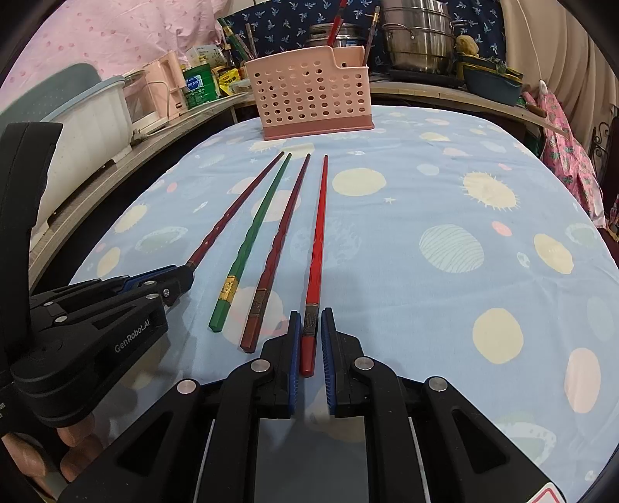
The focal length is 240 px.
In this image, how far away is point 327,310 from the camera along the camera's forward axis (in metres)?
0.118

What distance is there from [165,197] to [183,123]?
0.268 meters

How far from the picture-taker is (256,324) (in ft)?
0.432

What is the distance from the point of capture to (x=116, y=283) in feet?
0.395

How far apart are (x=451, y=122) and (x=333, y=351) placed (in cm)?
47.2

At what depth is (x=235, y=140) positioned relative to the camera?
405 millimetres

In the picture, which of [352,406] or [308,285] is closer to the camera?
[352,406]

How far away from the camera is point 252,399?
0.062m

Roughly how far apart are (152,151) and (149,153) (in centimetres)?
1.0

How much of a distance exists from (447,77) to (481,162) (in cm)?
66.5

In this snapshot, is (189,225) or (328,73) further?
(328,73)

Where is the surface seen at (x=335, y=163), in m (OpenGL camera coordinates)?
(0.027, 0.109, -0.255)

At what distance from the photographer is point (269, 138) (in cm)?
36.3

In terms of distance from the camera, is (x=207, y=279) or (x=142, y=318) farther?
(x=207, y=279)

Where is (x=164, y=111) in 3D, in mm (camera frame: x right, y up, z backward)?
(-471, 478, -553)

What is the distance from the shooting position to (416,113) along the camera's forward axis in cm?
39.7

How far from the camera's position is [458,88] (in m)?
0.572

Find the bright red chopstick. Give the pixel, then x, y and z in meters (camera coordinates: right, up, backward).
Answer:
(318,228), at (0.006, 0.024, -0.181)
